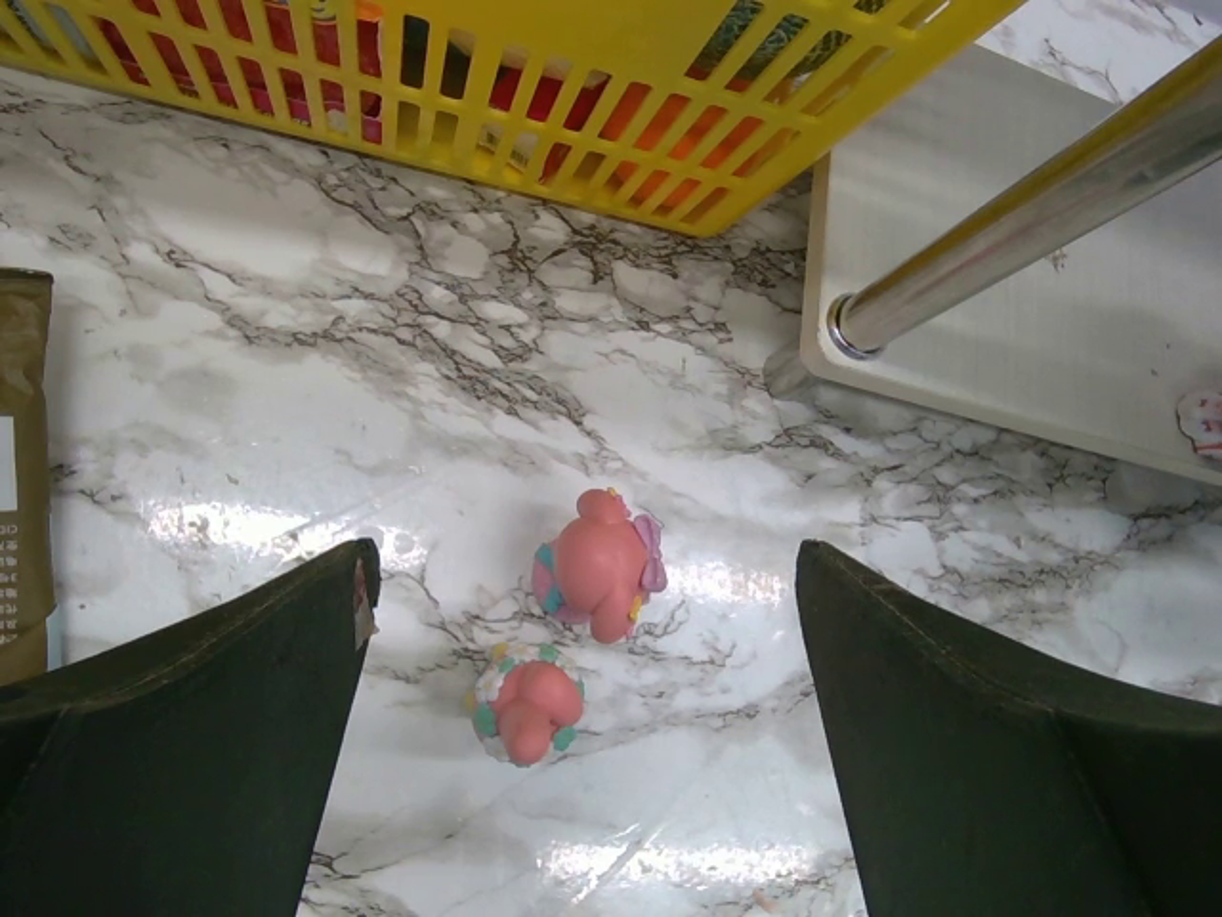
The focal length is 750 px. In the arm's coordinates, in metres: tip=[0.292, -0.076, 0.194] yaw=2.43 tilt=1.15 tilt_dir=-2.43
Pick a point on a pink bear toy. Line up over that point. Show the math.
Pink bear toy: at (600, 572)
Where the gripper would land: (470, 613)
Error right in the image ≈ 0.041 m
Error up in the image ≈ 0.013 m
Image right, in the arm's axes = (cos(yaw), sin(yaw)) = (cos(2.43), sin(2.43)) = (-0.757, 0.653)
Image up, in the arm's axes = (-sin(yaw), cos(yaw)) = (-0.653, -0.757)
Move = error right * image right + error up * image up = 0.041 * (-0.757, 0.653) + 0.013 * (-0.653, -0.757) = (-0.040, 0.017) m
Goal = tip + move = (0.292, -0.076) + (-0.040, 0.017) = (0.252, -0.059) m
Length of the move = sqrt((-0.040)^2 + 0.017^2) = 0.043 m
Lined up before moving (within 0.02 m)? 0.043 >= 0.02, so no
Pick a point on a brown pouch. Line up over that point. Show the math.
Brown pouch: at (27, 583)
Where the gripper would land: (470, 613)
Error right in the image ≈ -0.156 m
Error up in the image ≈ 0.007 m
Image right, in the arm's axes = (cos(yaw), sin(yaw)) = (cos(2.43), sin(2.43)) = (-0.757, 0.653)
Image up, in the arm's axes = (-sin(yaw), cos(yaw)) = (-0.653, -0.757)
Move = error right * image right + error up * image up = -0.156 * (-0.757, 0.653) + 0.007 * (-0.653, -0.757) = (0.114, -0.107) m
Goal = tip + move = (0.292, -0.076) + (0.114, -0.107) = (0.406, -0.183) m
Length of the move = sqrt(0.114^2 + (-0.107)^2) = 0.156 m
Lined up before moving (within 0.02 m)? 0.156 >= 0.02, so no
